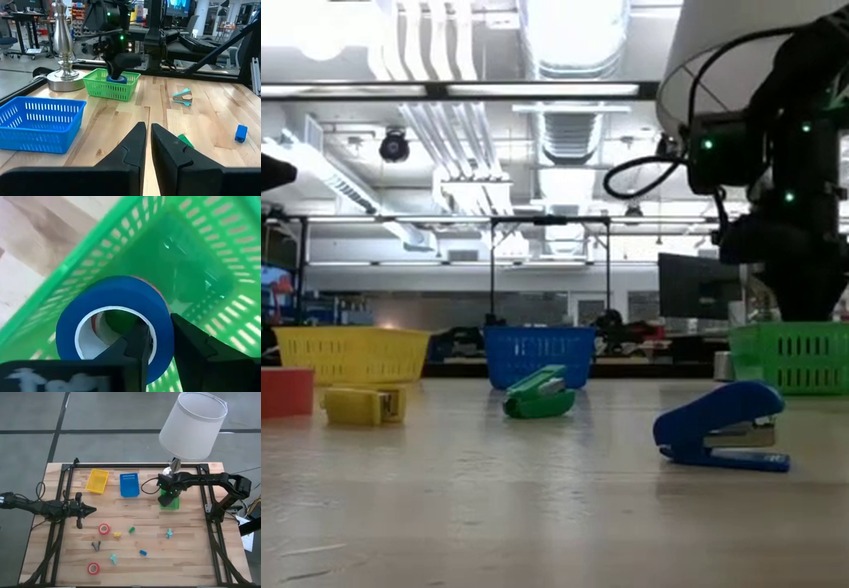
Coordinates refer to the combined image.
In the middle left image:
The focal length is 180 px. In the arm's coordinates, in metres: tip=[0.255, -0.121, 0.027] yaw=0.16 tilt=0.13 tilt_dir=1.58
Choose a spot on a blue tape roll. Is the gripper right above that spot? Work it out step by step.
Blue tape roll: pixel (115, 329)
Going straight down, the gripper lands at: (163, 323)
Offset right in the picture ≈ -0.033 m
Offset up in the picture ≈ -0.015 m
Picture right, in the arm's axes = (cos(yaw), sin(yaw)) = (cos(0.16), sin(0.16)) = (0.987, 0.159)
Picture up, in the arm's axes = (-sin(yaw), cos(yaw)) = (-0.159, 0.987)
Move = offset right × picture right + offset up × picture up = -0.033 × (0.987, 0.159) + (-0.015) × (-0.159, 0.987) = (-0.030, -0.020) m
Goal = tip + move = (0.255, -0.121) + (-0.030, -0.020) = (0.225, -0.141) m
Distance to move = √((-0.030)² + (-0.020)²) = 0.036 m
Lined up (within 0.02 m)? 0.036 ≥ 0.02, so no
